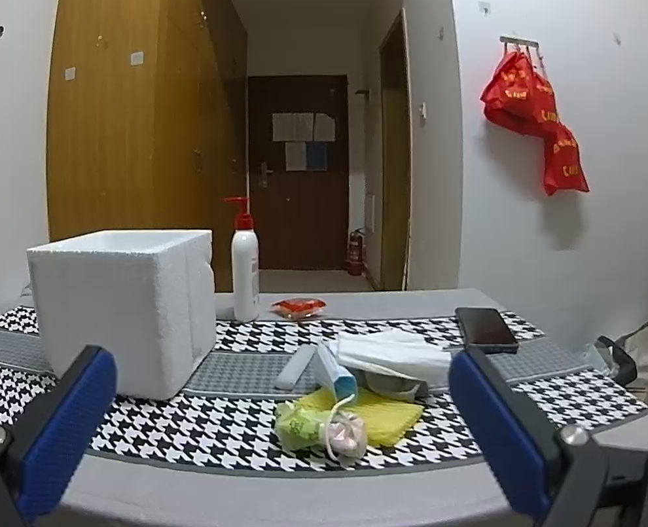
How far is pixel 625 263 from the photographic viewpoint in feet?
5.215

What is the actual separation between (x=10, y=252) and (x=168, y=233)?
1344mm

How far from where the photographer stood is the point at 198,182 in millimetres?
2254

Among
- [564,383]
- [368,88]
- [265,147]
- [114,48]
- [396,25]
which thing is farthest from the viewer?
[265,147]

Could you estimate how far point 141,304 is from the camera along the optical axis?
355 mm

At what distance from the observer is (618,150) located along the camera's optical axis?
1.482m

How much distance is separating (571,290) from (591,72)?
101.5cm

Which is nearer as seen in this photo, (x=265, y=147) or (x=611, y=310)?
(x=611, y=310)

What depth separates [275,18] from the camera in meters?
3.394

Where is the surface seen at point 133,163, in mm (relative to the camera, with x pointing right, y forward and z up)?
(-807, 1537, 422)

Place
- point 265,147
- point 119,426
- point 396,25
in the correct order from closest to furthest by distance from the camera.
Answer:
point 119,426 → point 396,25 → point 265,147

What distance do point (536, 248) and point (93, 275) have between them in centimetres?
166.0

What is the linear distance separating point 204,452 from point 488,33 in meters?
1.730

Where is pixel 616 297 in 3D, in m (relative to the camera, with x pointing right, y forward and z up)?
(1.476, 1.620, -0.198)

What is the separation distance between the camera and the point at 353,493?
26.8cm

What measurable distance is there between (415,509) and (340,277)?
144.83 inches

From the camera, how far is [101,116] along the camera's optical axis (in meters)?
1.484

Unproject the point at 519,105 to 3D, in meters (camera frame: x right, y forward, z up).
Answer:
(0.762, 1.317, 0.582)

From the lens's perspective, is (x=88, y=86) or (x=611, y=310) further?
(x=611, y=310)

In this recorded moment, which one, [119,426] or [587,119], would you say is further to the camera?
[587,119]

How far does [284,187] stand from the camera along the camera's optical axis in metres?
4.065

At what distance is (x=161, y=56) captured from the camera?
1.489 metres

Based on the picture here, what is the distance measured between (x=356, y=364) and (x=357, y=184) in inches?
150.73
